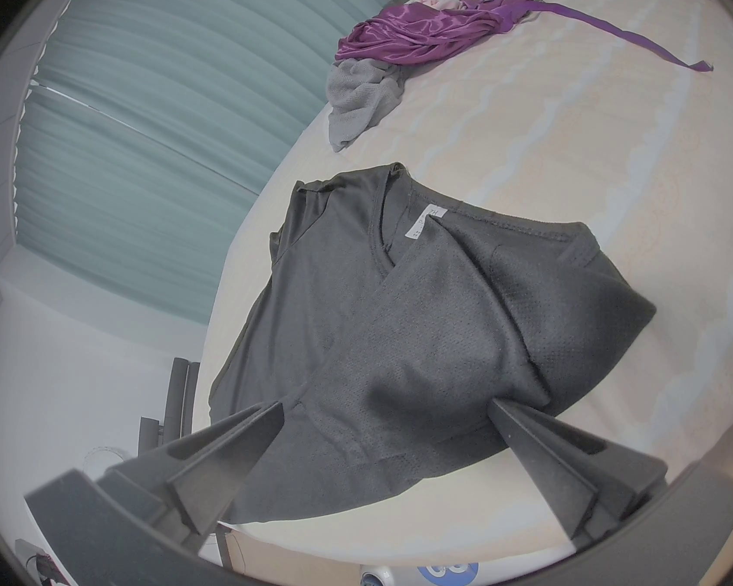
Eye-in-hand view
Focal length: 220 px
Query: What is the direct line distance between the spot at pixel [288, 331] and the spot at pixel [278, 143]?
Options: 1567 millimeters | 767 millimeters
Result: 1567 millimeters
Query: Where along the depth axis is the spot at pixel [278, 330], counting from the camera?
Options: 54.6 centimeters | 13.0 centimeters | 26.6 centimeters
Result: 26.6 centimeters
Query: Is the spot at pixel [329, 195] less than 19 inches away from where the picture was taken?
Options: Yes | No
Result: Yes
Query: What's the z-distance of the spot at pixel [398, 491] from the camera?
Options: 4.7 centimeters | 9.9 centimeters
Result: 9.9 centimeters
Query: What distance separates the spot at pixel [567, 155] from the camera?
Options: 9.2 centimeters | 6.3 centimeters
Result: 9.2 centimeters
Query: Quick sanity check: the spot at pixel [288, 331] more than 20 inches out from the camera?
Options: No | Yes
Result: No
